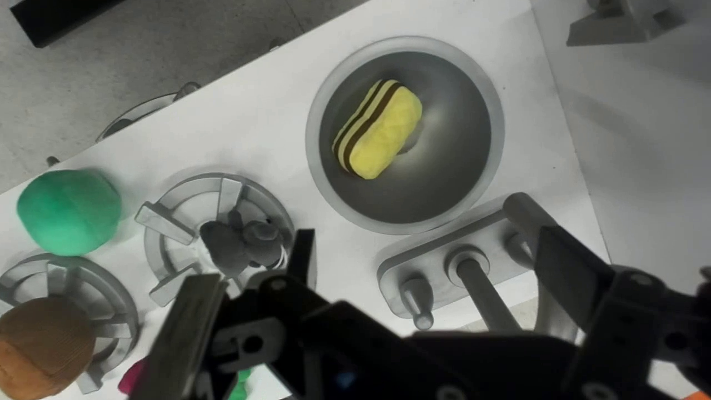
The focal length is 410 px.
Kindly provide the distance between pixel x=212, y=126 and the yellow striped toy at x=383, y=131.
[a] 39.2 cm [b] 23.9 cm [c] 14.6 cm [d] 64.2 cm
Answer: c
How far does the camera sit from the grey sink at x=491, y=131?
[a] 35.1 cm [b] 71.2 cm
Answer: a
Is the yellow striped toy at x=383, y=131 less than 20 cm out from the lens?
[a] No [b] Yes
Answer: a
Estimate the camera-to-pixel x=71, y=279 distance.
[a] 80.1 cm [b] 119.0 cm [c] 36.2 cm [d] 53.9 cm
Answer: c
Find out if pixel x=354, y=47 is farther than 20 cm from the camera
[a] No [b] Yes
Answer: b
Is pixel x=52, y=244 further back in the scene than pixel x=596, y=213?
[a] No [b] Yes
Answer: a
